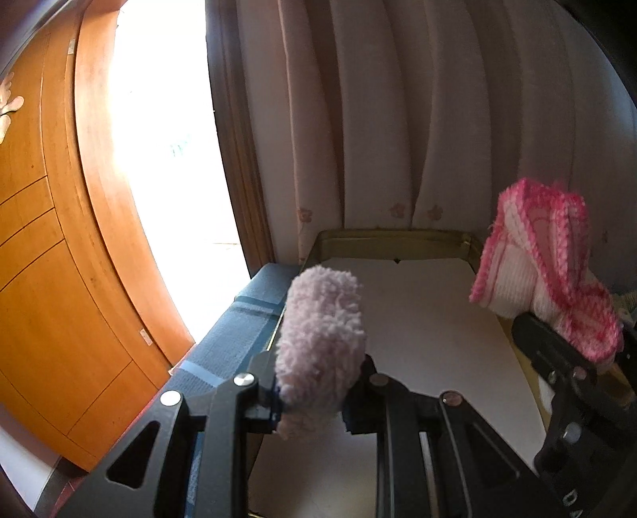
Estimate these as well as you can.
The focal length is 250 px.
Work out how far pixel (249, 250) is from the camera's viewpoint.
The camera's distance to pixel (249, 250) comes out to 388 millimeters.
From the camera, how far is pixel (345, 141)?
The depth of pixel (345, 141) is 210 millimeters.
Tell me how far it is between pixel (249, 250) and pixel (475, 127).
The distance of pixel (249, 250) from pixel (475, 127) is about 358 millimeters.
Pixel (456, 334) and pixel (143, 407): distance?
The distance of pixel (456, 334) from pixel (143, 407) is about 1248 millimeters.
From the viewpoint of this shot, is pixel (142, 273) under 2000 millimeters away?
Yes.
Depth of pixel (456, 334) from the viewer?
The z-distance from the camera to pixel (456, 334) is 179 millimeters.
